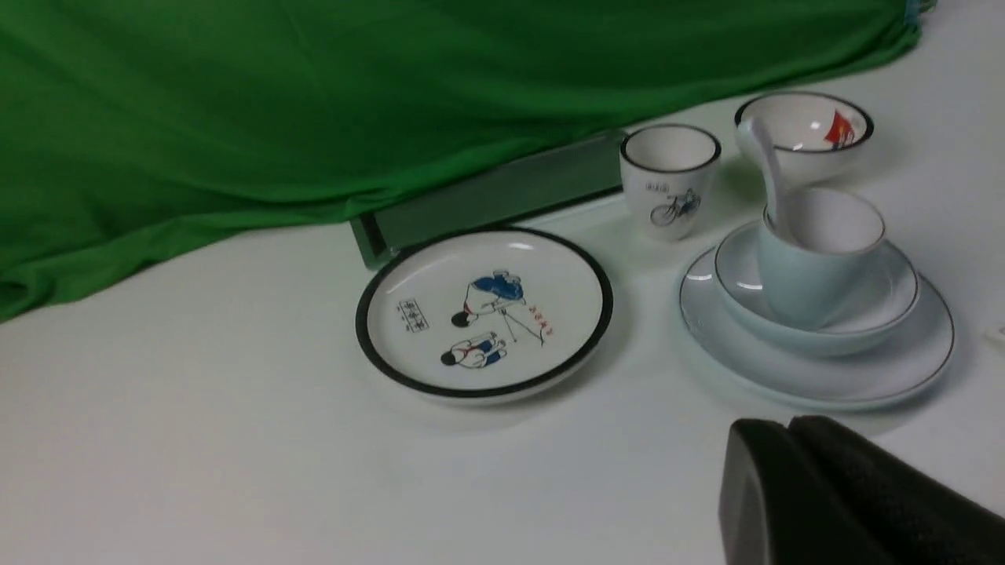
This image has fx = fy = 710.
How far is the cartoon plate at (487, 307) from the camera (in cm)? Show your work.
Actual size ≈ 18.4 cm
Edges: (360, 342), (611, 292)
Apparent size = √((611 − 360)² + (342 − 292)²) = 256 px
Distance from the camera = focal length × actual size / apparent size = 710 × 18.4 / 256 = 51.0 cm
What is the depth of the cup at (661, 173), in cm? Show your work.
Actual size ≈ 8.9 cm
Edges: (640, 227), (681, 125)
Apparent size = √((681 − 640)² + (227 − 125)²) = 110 px
Distance from the camera = focal length × actual size / apparent size = 710 × 8.9 / 110 = 57.4 cm
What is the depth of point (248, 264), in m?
0.62
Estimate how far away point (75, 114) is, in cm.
57.2
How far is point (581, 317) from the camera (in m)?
0.52
